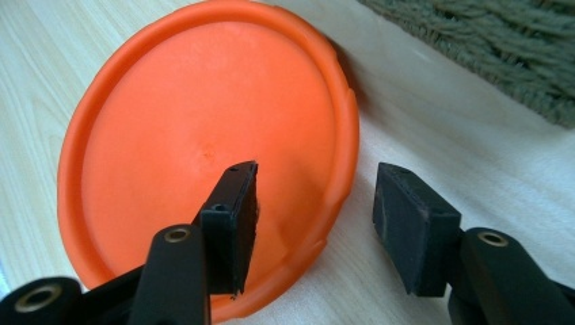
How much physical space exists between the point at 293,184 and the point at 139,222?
78 mm

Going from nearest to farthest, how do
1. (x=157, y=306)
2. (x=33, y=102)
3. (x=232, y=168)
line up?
(x=157, y=306), (x=232, y=168), (x=33, y=102)

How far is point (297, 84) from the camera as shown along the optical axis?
0.422 feet

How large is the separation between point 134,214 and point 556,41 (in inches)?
6.72

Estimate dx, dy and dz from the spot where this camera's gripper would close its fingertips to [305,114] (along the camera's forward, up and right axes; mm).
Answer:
(13, 27, -1)

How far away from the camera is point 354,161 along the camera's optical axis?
10.4 cm

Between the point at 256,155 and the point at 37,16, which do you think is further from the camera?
the point at 37,16

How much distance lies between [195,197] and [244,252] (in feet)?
0.222

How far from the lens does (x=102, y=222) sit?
0.142 metres

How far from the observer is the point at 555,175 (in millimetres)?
101

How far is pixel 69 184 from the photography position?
14.6 cm

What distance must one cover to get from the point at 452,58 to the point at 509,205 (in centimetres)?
6.1

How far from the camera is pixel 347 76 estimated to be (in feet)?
0.447

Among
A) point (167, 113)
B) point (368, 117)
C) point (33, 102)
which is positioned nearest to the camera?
point (368, 117)

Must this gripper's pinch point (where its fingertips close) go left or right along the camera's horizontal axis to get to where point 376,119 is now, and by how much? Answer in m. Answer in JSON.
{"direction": "right", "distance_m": 0.029}

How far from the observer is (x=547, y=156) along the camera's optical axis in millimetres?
103

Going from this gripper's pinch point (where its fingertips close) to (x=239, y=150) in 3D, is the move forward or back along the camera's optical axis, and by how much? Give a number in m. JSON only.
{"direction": "forward", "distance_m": 0.025}

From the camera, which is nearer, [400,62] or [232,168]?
[232,168]

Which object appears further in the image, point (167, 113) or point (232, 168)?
point (167, 113)

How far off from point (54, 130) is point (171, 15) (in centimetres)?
11.7

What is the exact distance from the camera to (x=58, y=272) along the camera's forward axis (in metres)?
0.163

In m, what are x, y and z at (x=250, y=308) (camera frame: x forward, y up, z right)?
(0.103, -0.051, -0.013)

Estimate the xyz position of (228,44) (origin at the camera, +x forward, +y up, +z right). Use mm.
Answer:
(147, 59, -29)

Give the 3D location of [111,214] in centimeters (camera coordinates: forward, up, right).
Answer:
(14.3, -2.6, -8.6)

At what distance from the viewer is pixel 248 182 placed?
0.085 m

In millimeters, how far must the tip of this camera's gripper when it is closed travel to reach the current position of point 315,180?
6
